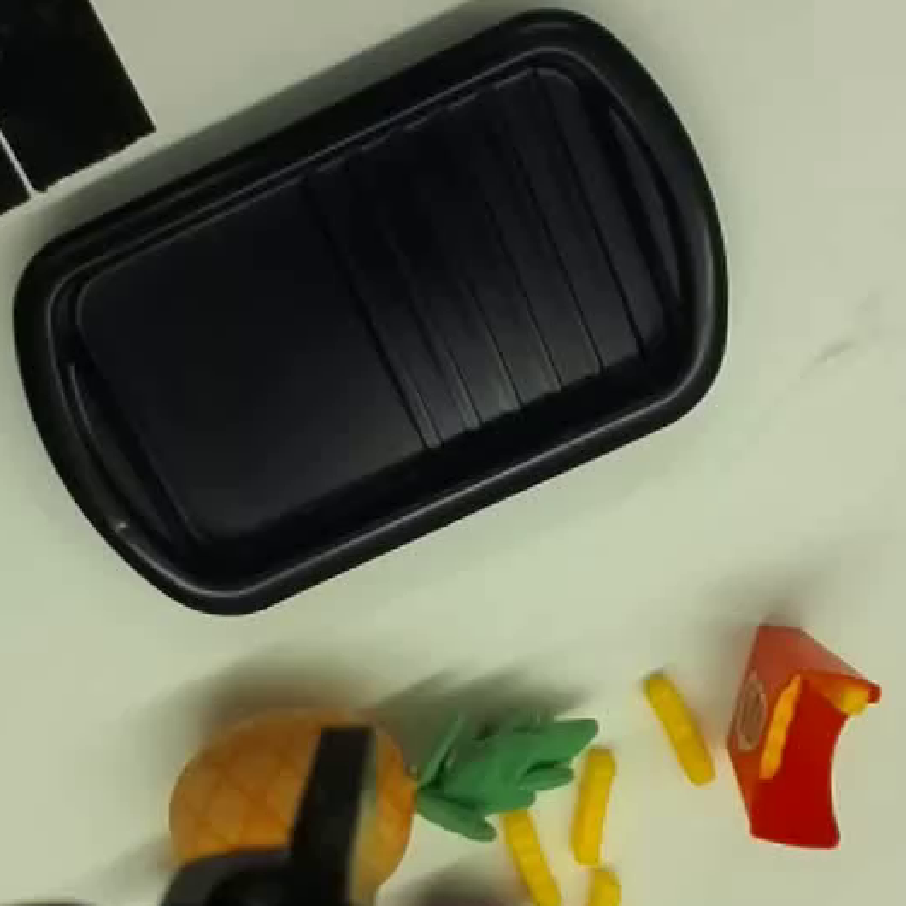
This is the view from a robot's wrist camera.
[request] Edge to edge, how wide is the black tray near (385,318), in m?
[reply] 0.153 m.
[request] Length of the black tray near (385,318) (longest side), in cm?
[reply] 26.2 cm.
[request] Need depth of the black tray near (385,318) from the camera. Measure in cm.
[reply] 47.5 cm.
